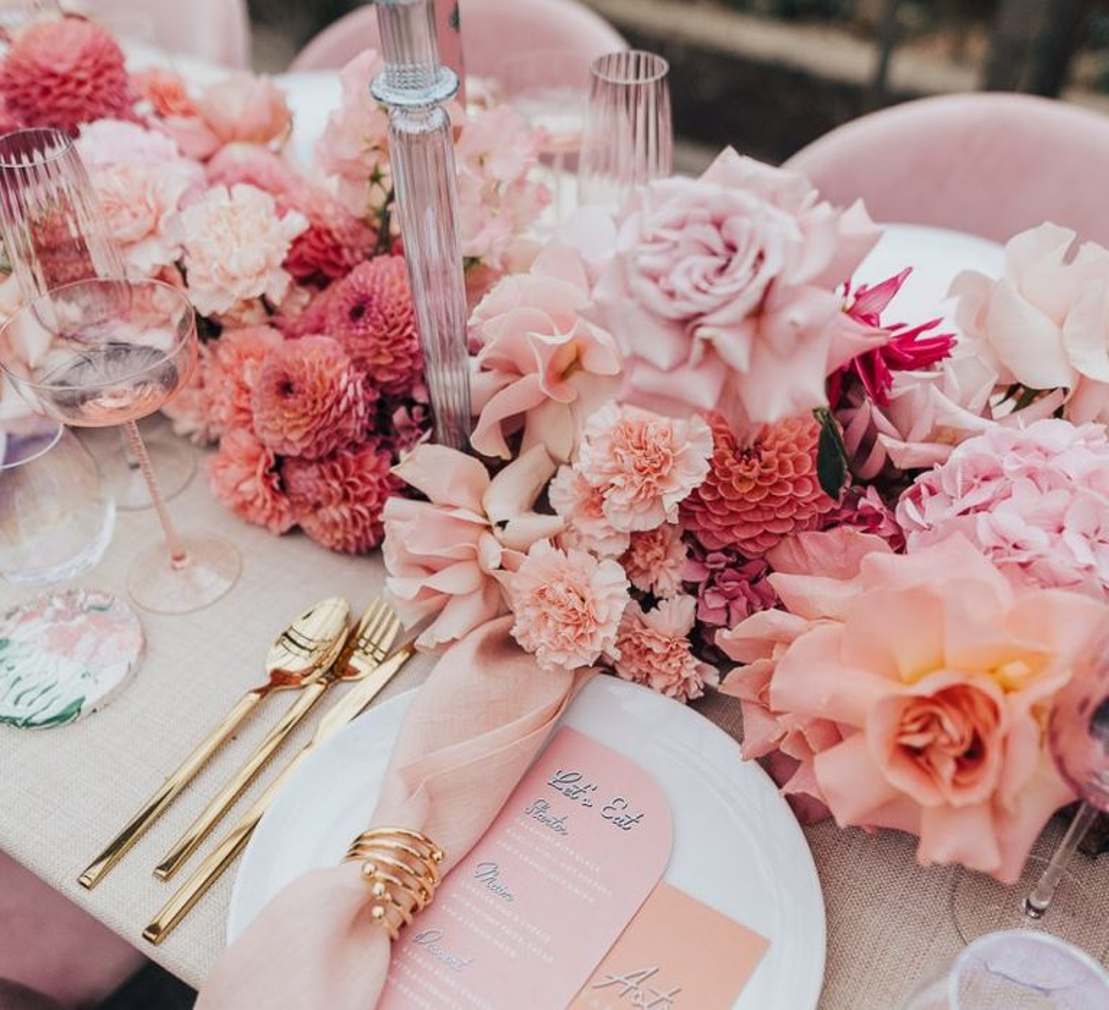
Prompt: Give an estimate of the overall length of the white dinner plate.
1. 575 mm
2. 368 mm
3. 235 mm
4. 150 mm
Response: 3. 235 mm

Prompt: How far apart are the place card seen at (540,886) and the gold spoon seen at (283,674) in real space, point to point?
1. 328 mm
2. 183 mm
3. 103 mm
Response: 2. 183 mm

